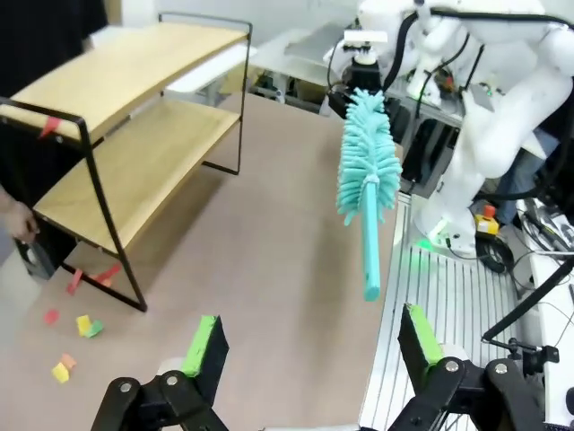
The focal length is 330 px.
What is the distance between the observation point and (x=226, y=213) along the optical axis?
2.243ft

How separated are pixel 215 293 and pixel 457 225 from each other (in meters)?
0.714

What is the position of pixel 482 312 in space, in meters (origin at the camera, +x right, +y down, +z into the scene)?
(0.542, 0.260, 0.784)

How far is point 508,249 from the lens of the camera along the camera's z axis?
94.2 cm

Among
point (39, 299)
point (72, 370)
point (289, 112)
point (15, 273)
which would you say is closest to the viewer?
point (72, 370)

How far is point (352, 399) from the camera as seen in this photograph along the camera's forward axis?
1.518ft

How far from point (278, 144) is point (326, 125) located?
0.692 feet

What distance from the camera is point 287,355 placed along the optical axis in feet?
1.637

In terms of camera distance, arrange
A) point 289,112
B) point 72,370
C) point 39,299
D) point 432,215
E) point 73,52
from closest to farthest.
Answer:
point 72,370 → point 39,299 → point 73,52 → point 432,215 → point 289,112

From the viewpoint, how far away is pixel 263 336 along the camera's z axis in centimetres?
51.5

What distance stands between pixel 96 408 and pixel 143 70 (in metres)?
0.489

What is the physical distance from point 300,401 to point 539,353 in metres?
0.636

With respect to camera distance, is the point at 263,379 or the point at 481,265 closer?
the point at 263,379

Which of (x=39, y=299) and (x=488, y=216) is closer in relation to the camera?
(x=39, y=299)

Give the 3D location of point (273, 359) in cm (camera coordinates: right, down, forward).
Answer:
(-2.7, 22.2, 48.9)

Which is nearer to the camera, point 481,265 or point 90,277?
point 90,277

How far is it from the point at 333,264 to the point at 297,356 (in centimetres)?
20.8

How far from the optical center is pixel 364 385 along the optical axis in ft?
1.580

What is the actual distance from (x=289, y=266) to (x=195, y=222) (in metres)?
0.213

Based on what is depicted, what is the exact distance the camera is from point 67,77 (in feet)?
1.114

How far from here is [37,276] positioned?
50.34 inches

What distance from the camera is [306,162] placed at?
2.795 feet

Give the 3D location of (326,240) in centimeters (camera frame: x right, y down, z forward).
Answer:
(7.6, 4.1, 68.1)
